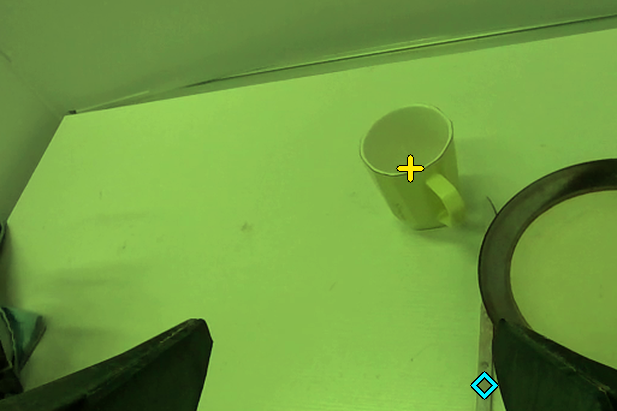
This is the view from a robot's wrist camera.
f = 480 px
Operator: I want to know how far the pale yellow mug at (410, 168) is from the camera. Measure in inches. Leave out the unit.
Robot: 16.5
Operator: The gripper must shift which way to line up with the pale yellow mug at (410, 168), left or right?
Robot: right
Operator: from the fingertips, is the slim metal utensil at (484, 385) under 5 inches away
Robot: no
